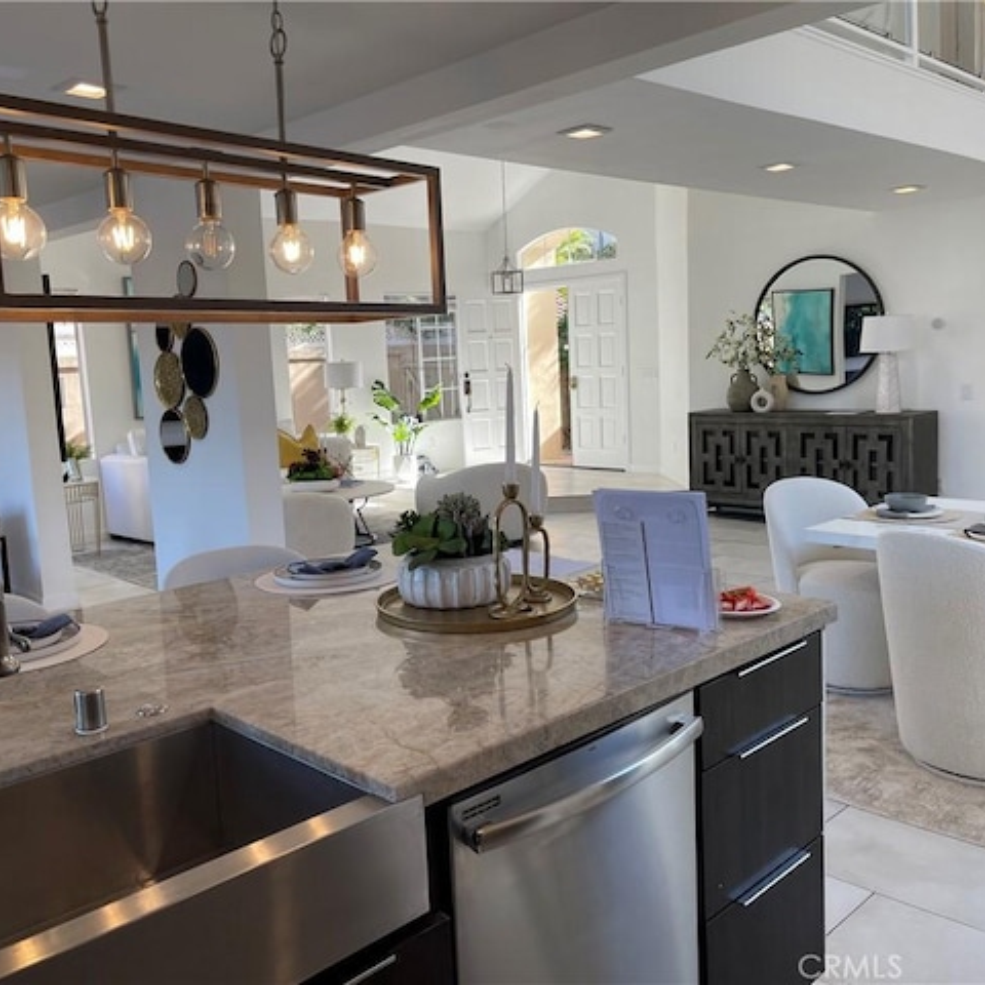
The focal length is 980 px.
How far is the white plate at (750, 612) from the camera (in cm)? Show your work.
Edges: (720, 617), (781, 601)
True span ≈ 12.8 cm
Apparent span = √((781 − 720)² + (617 − 601)²) = 63 px
Distance = focal length × true span / apparent span = 980 × 12.8 / 63 = 199.1 cm
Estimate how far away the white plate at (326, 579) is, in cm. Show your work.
Edges: (271, 582), (384, 572)
True span ≈ 29.0 cm
Apparent span = √((384 − 271)² + (582 − 572)²) = 113 px
Distance = focal length × true span / apparent span = 980 × 29.0 / 113 = 251.5 cm
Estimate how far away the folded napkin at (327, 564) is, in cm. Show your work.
Edges: (288, 573), (377, 553)
True span ≈ 24.0 cm
Apparent span = √((377 − 288)² + (573 − 553)²) = 91 px
Distance = focal length × true span / apparent span = 980 × 24.0 / 91 = 258.5 cm
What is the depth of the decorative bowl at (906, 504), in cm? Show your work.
Edges: (883, 502), (927, 502)
True span ≈ 19.0 cm
Apparent span = 927 − 883 = 44 px
Distance = focal length × true span / apparent span = 980 × 19.0 / 44 = 423.2 cm
